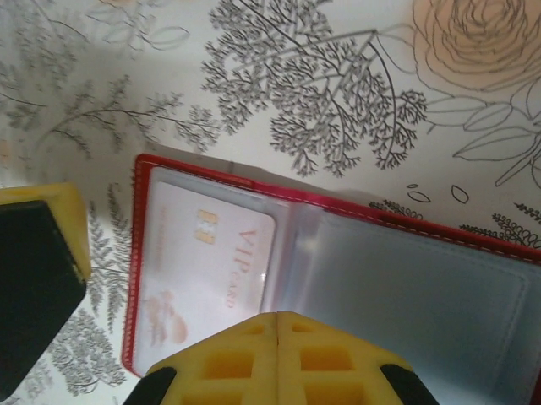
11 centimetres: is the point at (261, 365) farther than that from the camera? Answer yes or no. No.
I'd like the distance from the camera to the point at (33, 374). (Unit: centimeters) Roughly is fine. 21 centimetres.
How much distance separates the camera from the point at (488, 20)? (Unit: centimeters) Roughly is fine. 8 centimetres.
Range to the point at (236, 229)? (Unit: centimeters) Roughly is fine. 12 centimetres.
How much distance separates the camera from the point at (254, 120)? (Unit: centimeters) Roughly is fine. 12 centimetres.
